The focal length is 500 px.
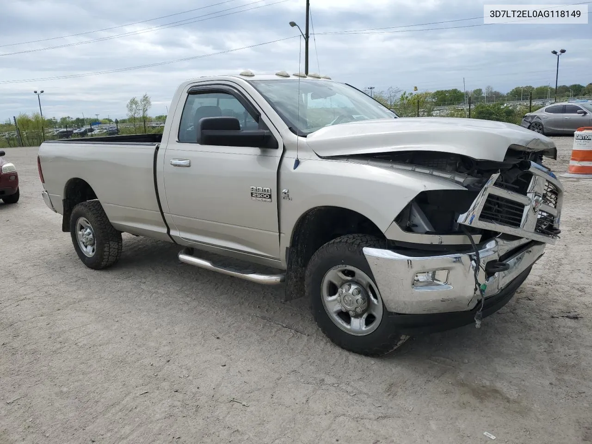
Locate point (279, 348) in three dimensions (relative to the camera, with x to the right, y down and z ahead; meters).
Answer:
(-0.13, 0.95, 3.78)

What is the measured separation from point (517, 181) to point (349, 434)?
2.02 m

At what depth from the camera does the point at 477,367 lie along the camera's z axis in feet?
11.2

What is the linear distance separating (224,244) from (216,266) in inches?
8.0

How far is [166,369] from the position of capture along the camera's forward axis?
11.6 ft

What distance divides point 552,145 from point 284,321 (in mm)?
2478

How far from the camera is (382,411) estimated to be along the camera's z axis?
2.96 meters

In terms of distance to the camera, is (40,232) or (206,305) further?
(40,232)

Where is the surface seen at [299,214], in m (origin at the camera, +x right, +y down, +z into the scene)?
(0.03, -0.06, 3.69)

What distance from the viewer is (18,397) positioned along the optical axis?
10.7ft

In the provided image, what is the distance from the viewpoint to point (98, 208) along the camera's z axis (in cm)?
569

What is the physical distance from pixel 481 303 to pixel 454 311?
175 mm

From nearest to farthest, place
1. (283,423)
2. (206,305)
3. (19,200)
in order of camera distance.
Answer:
(283,423)
(206,305)
(19,200)

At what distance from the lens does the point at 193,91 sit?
4637 mm

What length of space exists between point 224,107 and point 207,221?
102 centimetres

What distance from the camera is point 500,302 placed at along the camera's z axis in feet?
11.0

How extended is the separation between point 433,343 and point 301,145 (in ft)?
5.83

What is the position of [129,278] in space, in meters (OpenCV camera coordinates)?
(-1.82, 0.62, 5.49)

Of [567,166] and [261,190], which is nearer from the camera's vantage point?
[261,190]

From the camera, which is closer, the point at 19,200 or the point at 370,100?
the point at 370,100

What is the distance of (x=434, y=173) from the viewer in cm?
312

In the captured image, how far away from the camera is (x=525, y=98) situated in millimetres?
31969

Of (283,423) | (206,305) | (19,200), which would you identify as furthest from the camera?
(19,200)
